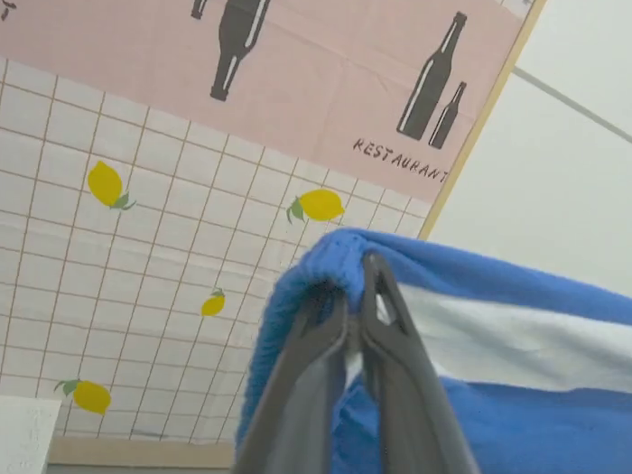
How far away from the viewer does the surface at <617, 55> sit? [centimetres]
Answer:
85.5 centimetres from the camera.
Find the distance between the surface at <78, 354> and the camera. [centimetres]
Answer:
I'd say 64.6 centimetres.
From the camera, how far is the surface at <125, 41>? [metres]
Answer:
Close to 0.498 metres.
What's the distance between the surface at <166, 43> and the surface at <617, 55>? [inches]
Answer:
Estimated: 34.1 inches.
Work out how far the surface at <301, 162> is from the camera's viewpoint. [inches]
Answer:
About 24.4 inches from the camera.
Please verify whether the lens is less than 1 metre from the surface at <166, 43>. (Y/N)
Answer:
Y
